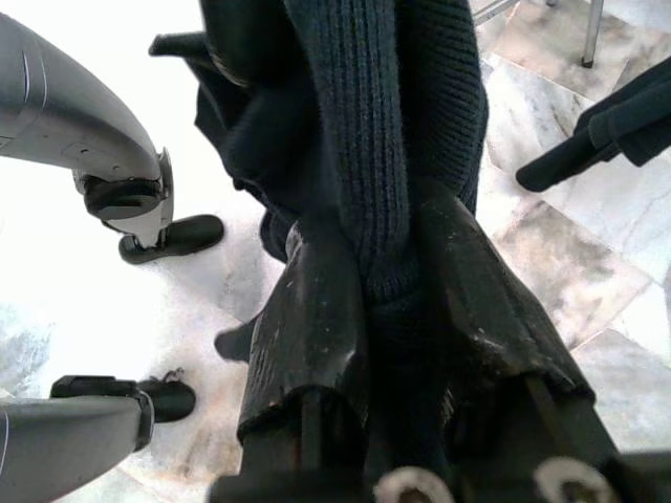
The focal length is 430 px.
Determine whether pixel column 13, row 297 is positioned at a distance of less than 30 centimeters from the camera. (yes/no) no
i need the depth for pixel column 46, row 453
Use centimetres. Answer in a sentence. Pixel column 46, row 453 lies at roughly 30.2 centimeters from the camera.
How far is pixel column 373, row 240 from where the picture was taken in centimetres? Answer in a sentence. The picture puts pixel column 373, row 240 at a depth of 7.2 centimeters.
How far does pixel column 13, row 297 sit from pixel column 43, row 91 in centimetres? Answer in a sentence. Pixel column 43, row 91 and pixel column 13, row 297 sit about 59.8 centimeters from each other.
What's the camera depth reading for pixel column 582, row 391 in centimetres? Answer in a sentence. In this image, the depth of pixel column 582, row 391 is roughly 6.8 centimeters.
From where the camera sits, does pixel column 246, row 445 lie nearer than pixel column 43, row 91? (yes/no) yes
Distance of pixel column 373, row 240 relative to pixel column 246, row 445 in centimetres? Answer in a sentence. The estimated distance from pixel column 373, row 240 to pixel column 246, row 445 is 3.9 centimeters.
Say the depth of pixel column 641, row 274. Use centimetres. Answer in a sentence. In this image, the depth of pixel column 641, row 274 is roughly 94.2 centimeters.
